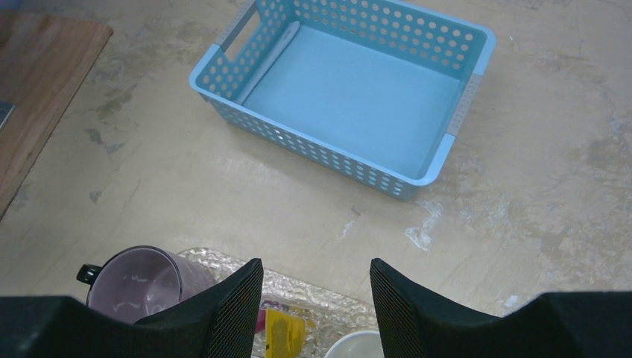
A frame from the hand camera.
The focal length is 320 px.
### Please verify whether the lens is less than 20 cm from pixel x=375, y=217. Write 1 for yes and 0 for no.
0

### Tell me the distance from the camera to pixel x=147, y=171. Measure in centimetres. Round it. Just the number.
43

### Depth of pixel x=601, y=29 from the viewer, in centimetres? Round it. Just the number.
44

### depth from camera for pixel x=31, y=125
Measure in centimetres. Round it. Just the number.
46

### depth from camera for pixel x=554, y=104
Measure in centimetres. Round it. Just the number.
41

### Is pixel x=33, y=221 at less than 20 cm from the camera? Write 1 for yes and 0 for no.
0

